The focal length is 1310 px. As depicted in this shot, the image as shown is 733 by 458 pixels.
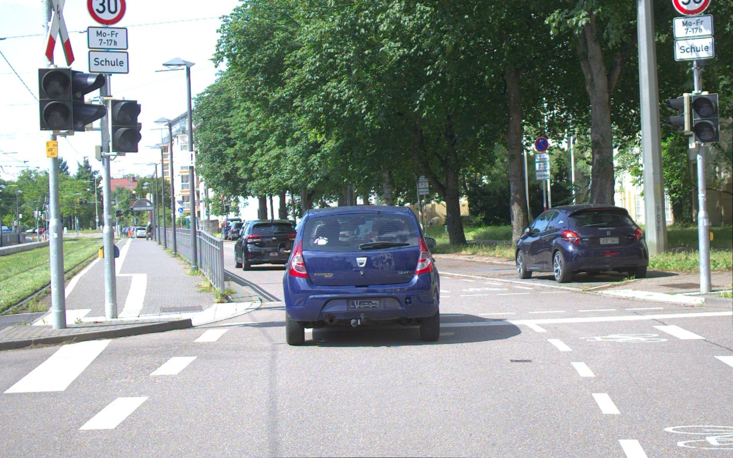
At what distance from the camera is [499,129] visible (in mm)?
40787

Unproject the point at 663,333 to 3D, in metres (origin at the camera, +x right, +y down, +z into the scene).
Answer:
(3.41, 1.23, 14.87)

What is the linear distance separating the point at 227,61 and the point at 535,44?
14320 mm

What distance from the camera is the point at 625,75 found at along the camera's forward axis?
3359 cm

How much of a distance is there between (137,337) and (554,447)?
8331mm

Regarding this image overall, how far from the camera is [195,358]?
44.0 ft

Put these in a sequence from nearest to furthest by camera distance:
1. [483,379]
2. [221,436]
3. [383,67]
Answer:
1. [221,436]
2. [483,379]
3. [383,67]

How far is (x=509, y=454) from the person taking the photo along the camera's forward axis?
26.8ft

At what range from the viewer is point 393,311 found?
1371 cm

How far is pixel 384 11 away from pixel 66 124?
18.8m

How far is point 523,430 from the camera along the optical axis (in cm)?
886

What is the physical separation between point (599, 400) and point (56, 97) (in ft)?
26.7

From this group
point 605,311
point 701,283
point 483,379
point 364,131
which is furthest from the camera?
point 364,131

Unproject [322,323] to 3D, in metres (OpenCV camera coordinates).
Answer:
(-0.44, 1.03, 13.63)

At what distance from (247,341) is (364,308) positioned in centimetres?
197

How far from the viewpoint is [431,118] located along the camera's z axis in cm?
4775

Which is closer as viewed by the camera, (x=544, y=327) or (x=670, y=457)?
(x=670, y=457)

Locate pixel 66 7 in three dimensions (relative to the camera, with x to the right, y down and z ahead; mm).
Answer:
(-3578, -2586, 15718)

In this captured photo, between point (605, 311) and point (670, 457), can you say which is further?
point (605, 311)

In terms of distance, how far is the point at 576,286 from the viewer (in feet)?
77.2

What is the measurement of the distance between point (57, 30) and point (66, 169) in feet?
5.45

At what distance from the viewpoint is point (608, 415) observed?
945cm
